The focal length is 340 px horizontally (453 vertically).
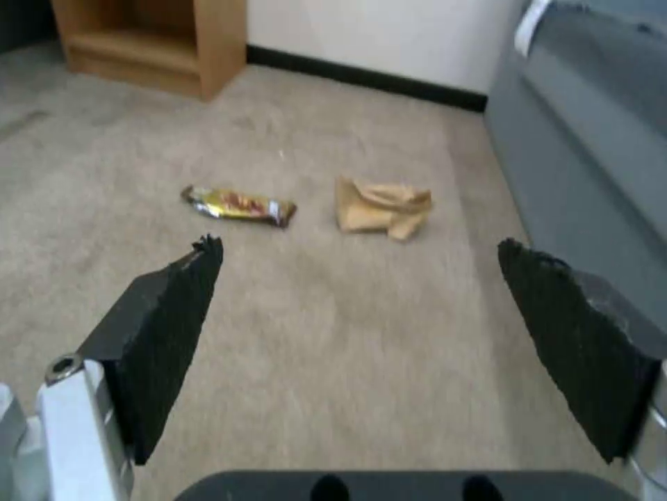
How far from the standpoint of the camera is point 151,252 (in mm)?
524

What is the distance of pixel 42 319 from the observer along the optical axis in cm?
42.3

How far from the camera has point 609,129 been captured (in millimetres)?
455

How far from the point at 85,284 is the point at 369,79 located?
3.105ft

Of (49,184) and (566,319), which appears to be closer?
(566,319)

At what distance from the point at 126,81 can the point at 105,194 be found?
0.465m

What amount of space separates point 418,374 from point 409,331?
2.20 inches

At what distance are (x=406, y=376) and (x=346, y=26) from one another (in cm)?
92.2

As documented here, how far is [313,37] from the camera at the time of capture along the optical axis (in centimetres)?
110.9

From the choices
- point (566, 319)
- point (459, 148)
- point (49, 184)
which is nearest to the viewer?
point (566, 319)

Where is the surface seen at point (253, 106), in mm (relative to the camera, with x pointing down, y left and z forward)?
(-302, 222, 936)

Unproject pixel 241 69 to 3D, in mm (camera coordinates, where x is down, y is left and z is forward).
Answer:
(-451, 306, 1115)

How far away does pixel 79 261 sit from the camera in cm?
49.2

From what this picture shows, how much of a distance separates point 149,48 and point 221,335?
0.770 meters

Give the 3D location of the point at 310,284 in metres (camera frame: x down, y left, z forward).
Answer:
(0.037, 0.036, 0.523)

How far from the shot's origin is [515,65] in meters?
0.824

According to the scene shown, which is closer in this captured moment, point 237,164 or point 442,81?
point 237,164

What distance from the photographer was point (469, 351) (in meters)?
0.477

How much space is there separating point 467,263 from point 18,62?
3.942 ft

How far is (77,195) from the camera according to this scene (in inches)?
23.30

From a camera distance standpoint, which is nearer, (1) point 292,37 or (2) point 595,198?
(2) point 595,198

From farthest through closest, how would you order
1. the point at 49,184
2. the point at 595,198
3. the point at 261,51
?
1. the point at 261,51
2. the point at 49,184
3. the point at 595,198

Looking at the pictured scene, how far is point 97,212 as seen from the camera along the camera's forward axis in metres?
0.568
